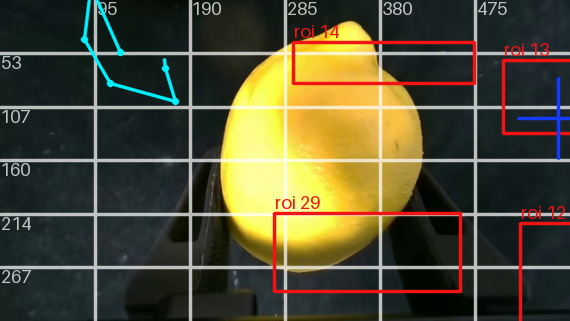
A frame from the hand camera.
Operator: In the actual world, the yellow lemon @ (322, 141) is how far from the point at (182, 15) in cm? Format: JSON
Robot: {"result_cm": 9.4}
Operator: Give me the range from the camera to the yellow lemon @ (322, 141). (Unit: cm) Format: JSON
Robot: {"result_cm": 7.3}
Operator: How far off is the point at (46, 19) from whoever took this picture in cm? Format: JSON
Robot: {"result_cm": 11.4}
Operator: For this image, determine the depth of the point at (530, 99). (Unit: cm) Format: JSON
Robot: {"result_cm": 17.2}
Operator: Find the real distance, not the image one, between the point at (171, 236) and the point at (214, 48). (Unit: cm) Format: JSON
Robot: {"result_cm": 8.6}
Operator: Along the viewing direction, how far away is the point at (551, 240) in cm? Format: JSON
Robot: {"result_cm": 20.0}
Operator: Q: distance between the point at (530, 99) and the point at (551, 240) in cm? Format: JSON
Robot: {"result_cm": 10.5}
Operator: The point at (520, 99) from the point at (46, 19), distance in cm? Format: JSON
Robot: {"result_cm": 24.5}
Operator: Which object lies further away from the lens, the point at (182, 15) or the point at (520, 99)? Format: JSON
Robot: {"result": "point at (520, 99)"}
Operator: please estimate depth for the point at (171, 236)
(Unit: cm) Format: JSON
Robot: {"result_cm": 8.4}
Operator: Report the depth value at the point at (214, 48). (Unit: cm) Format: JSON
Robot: {"result_cm": 13.0}
